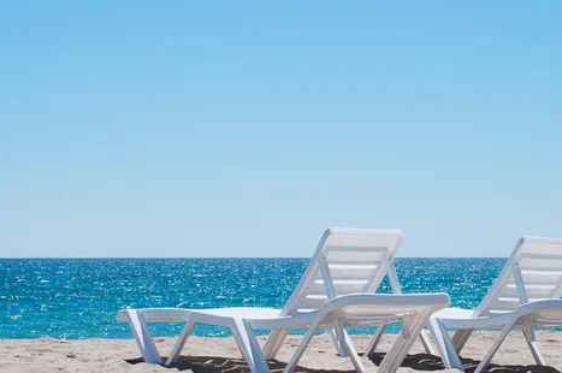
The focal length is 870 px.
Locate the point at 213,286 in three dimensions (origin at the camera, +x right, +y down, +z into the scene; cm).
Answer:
(-369, 551, 4759)

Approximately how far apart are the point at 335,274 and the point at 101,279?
168 ft

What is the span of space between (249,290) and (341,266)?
37.7 m

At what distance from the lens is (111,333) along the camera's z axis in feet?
60.5

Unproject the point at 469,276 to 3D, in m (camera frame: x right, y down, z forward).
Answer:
(14.70, 6.98, 67.70)

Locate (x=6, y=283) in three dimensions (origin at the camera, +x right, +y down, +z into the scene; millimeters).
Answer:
(-15499, 5475, 48983)

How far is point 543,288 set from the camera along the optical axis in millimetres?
7027

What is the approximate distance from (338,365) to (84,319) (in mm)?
17845

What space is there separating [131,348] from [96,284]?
137 feet

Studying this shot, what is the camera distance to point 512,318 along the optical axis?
20.1 ft

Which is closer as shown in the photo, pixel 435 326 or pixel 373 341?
pixel 435 326

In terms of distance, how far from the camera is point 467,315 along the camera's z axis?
7202 millimetres

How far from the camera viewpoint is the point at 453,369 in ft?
21.2

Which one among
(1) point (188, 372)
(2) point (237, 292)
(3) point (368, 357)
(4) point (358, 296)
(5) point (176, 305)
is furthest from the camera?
(2) point (237, 292)

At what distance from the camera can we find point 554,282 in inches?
279

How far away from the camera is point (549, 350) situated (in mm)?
8708

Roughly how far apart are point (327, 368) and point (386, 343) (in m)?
3.01

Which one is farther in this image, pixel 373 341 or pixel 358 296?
pixel 373 341

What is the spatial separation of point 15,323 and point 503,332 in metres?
19.6

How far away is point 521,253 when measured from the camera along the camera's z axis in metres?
6.60

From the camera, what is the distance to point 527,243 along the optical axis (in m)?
6.55

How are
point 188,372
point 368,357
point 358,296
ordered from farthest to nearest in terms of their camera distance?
point 368,357 > point 188,372 > point 358,296

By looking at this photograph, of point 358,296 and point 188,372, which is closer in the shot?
point 358,296
